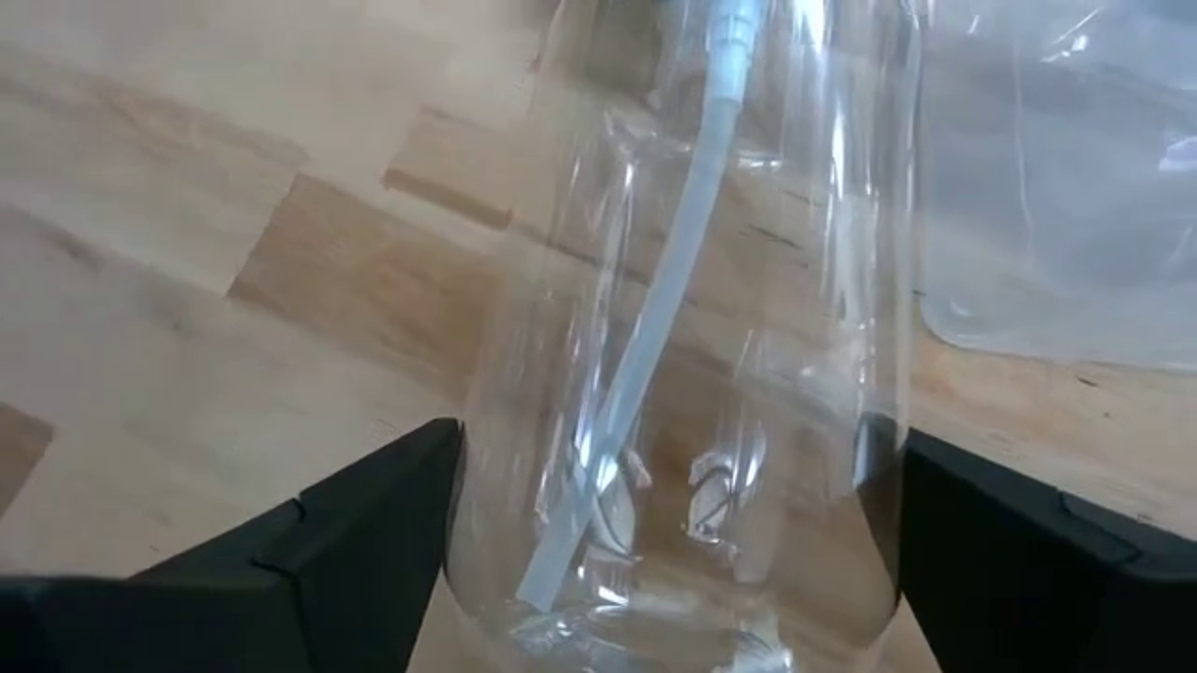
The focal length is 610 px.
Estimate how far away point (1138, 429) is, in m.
0.143
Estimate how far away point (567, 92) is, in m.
0.161
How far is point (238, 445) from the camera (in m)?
0.142
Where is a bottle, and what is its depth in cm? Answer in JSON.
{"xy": [676, 531], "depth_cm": 13.5}
